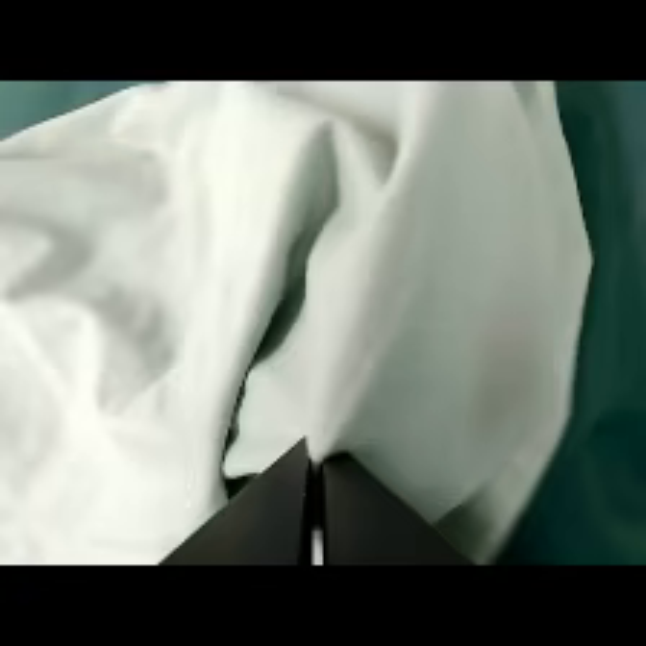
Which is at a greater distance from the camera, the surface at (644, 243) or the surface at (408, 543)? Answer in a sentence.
Of the surface at (644, 243) and the surface at (408, 543), the more remote from the camera is the surface at (644, 243).

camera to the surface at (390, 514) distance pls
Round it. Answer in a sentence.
The distance between the lens and the surface at (390, 514) is 12 cm.

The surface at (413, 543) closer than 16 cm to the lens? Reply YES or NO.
YES.

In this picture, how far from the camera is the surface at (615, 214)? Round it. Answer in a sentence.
The range from the camera to the surface at (615, 214) is 20 cm.

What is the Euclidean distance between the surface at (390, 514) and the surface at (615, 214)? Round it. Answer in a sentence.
The segment joining the surface at (390, 514) and the surface at (615, 214) has a length of 14 cm.

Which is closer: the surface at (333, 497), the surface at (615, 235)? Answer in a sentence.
Between the surface at (333, 497) and the surface at (615, 235), the one more in the foreground is the surface at (333, 497).

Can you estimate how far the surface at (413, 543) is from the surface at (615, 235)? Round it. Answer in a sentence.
The actual distance between the surface at (615, 235) and the surface at (413, 543) is close to 14 cm.

